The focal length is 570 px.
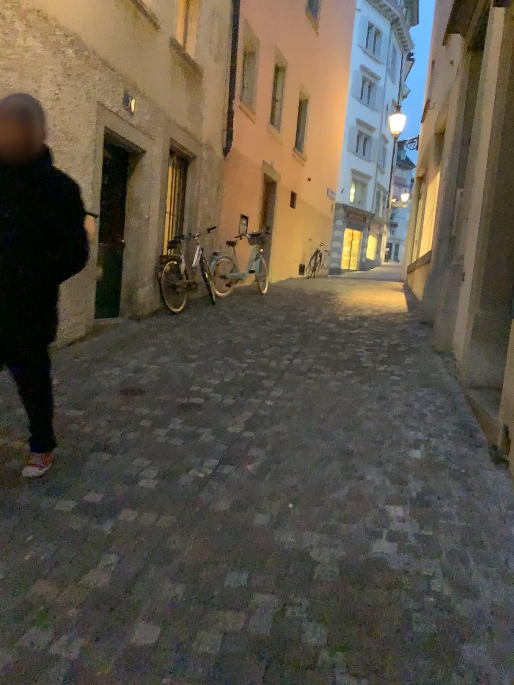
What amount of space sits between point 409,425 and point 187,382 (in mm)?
1642

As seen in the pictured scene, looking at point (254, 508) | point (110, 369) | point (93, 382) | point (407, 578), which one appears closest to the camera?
point (407, 578)

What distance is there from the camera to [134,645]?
1.66m

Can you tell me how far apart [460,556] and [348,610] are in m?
0.56

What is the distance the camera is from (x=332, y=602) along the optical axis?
186 centimetres

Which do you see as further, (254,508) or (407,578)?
(254,508)

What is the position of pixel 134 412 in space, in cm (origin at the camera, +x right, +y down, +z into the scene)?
(-76, 48, 357)

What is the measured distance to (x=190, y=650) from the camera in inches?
64.7

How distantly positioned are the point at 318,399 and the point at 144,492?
5.71 ft

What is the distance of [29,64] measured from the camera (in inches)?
166

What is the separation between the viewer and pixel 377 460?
2.98m

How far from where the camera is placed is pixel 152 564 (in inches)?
80.6

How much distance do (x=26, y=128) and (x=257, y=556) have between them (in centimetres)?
193

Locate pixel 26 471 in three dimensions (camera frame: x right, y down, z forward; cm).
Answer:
(-105, 62, 261)

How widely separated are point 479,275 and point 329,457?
2066 mm

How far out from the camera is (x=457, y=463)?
2969 mm

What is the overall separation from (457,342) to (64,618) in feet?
12.0

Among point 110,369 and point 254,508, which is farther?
point 110,369

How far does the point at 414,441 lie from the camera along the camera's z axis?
10.7 feet

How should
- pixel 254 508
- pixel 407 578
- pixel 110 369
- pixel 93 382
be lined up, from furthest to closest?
1. pixel 110 369
2. pixel 93 382
3. pixel 254 508
4. pixel 407 578

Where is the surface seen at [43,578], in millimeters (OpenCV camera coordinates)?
(-726, 828, 1940)

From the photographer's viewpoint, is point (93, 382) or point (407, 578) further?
point (93, 382)

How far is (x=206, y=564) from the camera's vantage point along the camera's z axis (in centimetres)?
206
